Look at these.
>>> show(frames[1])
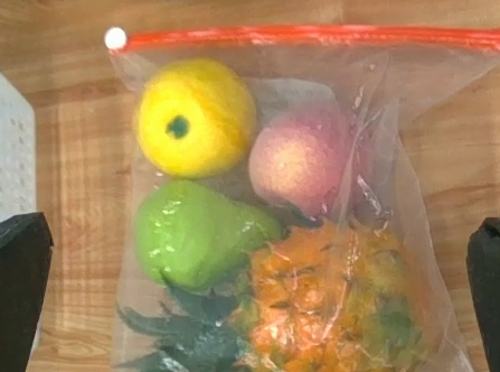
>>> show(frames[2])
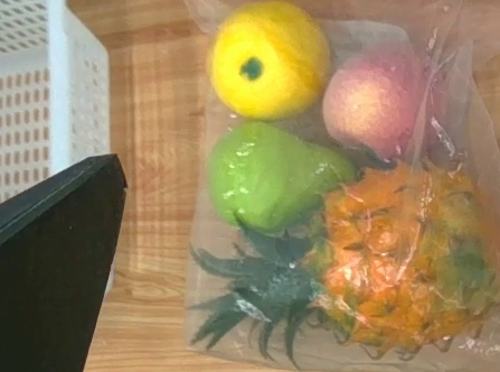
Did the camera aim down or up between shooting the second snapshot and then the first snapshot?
up
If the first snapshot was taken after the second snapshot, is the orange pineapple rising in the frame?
no
